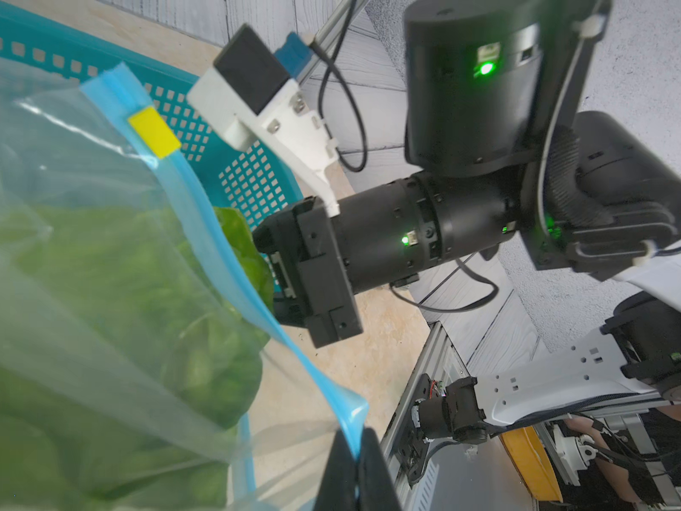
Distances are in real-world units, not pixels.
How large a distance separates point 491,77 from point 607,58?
2.014 feet

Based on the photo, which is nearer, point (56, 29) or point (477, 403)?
point (56, 29)

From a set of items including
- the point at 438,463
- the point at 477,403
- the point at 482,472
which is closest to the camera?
the point at 477,403

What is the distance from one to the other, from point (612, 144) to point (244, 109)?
6.92 inches

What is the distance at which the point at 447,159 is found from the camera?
13.0cm

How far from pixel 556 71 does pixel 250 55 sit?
0.12 meters

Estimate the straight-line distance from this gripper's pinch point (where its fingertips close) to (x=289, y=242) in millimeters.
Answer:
82

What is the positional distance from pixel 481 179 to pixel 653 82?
599 mm

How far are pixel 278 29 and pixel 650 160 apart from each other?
26.41 inches

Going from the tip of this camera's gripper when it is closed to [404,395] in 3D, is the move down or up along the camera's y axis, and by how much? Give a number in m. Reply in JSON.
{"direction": "down", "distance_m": 0.190}

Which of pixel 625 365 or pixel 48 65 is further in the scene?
pixel 625 365

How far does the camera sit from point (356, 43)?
0.66m

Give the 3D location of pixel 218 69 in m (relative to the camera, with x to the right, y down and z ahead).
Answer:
(-0.050, -0.071, 0.122)

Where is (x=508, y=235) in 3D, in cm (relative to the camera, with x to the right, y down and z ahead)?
(9.5, -1.0, 15.9)

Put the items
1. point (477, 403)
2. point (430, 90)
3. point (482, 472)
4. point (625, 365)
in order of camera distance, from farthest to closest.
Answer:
1. point (482, 472)
2. point (477, 403)
3. point (625, 365)
4. point (430, 90)

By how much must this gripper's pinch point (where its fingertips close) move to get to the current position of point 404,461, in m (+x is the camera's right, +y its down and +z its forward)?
(0.097, 0.244, 0.334)

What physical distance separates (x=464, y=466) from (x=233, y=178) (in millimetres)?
666

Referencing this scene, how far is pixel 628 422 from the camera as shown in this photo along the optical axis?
60.1 centimetres

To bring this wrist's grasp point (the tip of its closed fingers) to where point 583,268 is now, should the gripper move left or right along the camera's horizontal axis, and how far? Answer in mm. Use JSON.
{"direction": "right", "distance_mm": 126}

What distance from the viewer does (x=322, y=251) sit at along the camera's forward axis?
0.420 ft

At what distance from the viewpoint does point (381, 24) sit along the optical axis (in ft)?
2.12

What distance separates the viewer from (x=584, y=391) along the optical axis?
327 millimetres

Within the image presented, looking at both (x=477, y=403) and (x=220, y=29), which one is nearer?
(x=477, y=403)

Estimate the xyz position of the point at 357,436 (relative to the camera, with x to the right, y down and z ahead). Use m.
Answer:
(0.005, 0.050, 0.081)

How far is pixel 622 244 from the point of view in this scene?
0.438 ft

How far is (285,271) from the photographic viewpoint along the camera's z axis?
14.7cm

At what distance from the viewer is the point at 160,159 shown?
0.378 feet
